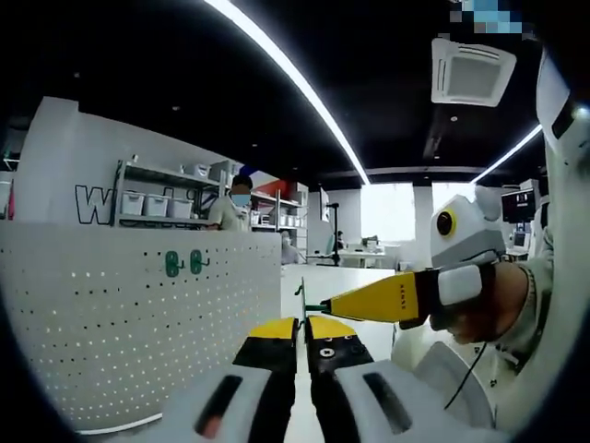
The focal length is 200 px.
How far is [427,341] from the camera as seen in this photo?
143.9 centimetres

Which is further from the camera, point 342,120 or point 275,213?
point 275,213

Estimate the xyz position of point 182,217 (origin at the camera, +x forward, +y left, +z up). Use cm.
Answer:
(220.7, 148.3, 10.6)

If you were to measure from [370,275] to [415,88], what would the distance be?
248.1 cm

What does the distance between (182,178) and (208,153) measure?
112.4 centimetres

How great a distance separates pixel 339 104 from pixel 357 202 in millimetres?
3893

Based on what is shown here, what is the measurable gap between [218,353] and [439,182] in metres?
6.71

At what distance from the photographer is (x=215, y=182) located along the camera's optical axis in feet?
8.72

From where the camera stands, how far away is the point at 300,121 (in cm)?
297.5

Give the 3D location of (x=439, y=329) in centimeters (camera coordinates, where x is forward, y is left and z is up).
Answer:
(9.0, -9.3, -6.8)

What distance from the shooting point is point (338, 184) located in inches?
240.79

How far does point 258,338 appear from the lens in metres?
0.08

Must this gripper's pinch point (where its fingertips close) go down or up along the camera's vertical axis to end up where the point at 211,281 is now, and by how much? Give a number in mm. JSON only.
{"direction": "down", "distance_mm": 58}

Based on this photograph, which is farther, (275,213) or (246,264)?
(275,213)

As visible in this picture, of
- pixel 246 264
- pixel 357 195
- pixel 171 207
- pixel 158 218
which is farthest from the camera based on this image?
pixel 357 195

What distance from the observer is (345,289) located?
122.1cm

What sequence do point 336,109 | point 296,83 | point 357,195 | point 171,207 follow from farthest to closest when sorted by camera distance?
1. point 357,195
2. point 336,109
3. point 171,207
4. point 296,83

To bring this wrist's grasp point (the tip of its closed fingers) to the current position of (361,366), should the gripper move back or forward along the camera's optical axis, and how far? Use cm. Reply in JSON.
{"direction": "back", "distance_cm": 7.2}

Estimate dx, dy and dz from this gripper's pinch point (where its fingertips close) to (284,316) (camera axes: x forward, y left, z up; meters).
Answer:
(0.678, 0.058, -0.351)

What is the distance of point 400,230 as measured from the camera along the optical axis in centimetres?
527.3

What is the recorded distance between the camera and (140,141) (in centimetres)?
189.9

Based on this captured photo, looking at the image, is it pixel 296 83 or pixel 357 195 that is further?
pixel 357 195

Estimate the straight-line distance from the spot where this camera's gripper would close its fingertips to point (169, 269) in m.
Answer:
0.26

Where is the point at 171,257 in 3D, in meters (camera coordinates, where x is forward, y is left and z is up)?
(0.272, 0.209, -0.052)

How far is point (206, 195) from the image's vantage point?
3.19 meters

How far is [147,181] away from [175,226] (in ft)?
2.74

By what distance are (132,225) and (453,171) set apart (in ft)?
23.40
